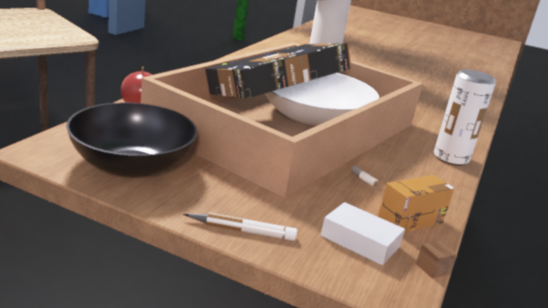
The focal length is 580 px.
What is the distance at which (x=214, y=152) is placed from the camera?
0.755 metres

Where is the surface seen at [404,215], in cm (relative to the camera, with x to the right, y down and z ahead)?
(14.6, 6.9, 65.9)

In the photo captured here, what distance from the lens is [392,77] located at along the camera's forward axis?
0.982m

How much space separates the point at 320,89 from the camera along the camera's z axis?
1019 mm

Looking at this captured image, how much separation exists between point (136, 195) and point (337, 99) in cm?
46.0

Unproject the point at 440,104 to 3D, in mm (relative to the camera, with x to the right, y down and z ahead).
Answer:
(317, -94, 1119)

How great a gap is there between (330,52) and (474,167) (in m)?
0.272

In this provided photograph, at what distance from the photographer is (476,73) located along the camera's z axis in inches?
32.89

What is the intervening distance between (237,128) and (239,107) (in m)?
0.233

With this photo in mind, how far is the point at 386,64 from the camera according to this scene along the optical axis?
1324 mm

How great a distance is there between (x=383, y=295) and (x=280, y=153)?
0.211m

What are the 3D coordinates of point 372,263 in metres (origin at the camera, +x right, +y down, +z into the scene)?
(0.103, 0.114, 0.609)

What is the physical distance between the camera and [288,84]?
0.830 m

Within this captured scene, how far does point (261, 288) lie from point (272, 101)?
0.385 metres

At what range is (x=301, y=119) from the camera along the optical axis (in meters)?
0.887

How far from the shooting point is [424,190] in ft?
2.189

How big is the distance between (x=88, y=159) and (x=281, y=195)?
0.233m

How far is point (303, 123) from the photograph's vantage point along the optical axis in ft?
3.031
